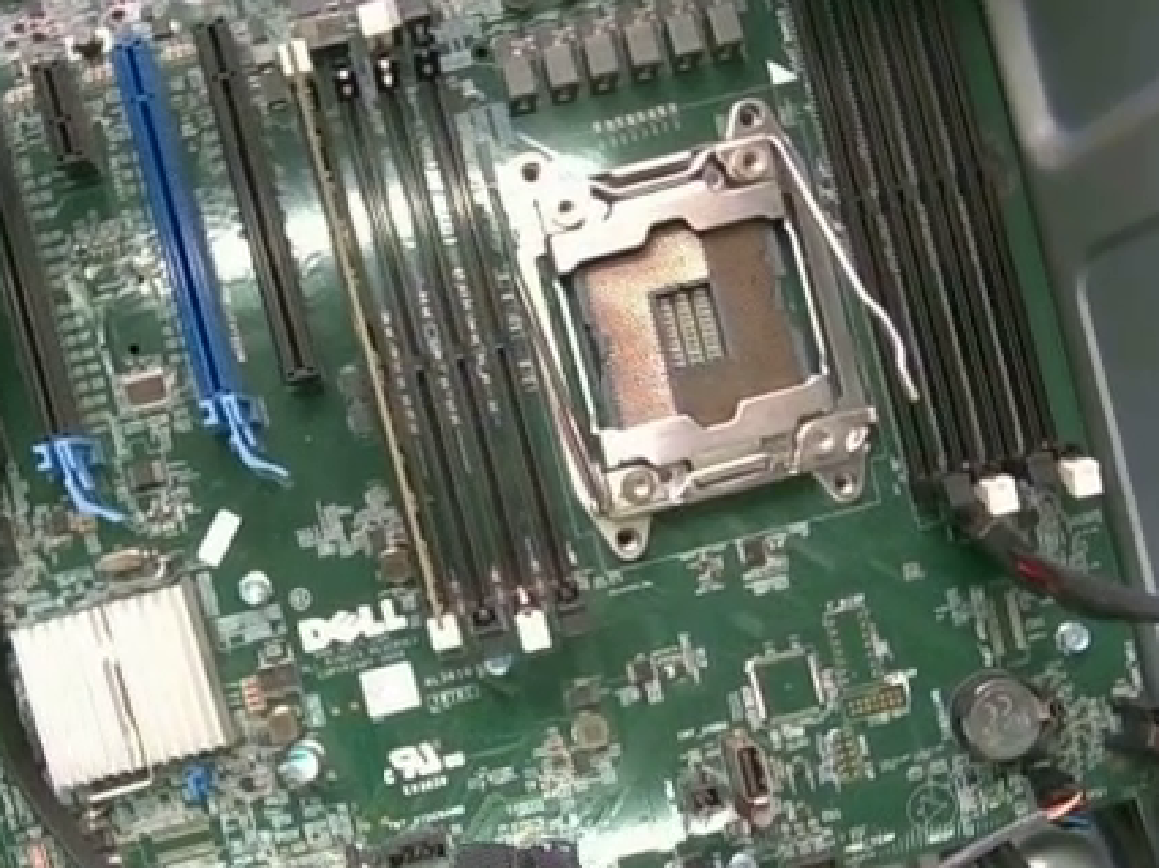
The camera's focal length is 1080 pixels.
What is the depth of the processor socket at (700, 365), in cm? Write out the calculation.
Real size ~ 8.3 cm
Opposite edges: (647, 163), (734, 492)
Size in the image = sqrt((734 - 647)**2 + (492 - 163)**2) = 340 px
Depth = focal length * real size / size in the image = 1080 * 8.3 / 340 = 26.4 cm
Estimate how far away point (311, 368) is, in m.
0.26
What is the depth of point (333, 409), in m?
0.27
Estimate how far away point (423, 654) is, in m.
0.27
